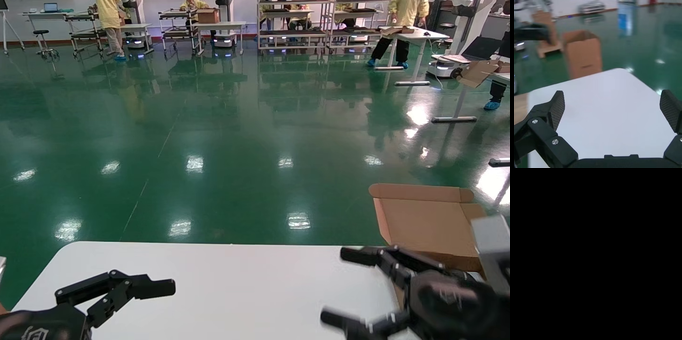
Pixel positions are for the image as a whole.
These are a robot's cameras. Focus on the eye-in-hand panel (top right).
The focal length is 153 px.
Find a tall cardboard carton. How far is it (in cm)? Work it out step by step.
Position in the image: (583, 52)
Endpoints: (565, 56), (600, 50)
Size in pixels = √((600 - 565)² + (56 - 50)²) = 36 px
Real size ≈ 29.9 cm
Distance = focal length · real size / size in pixels = 153 · 29.9 / 36 = 127.1 cm
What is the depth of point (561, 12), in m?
5.539
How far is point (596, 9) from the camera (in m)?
5.994
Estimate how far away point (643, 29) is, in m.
4.022
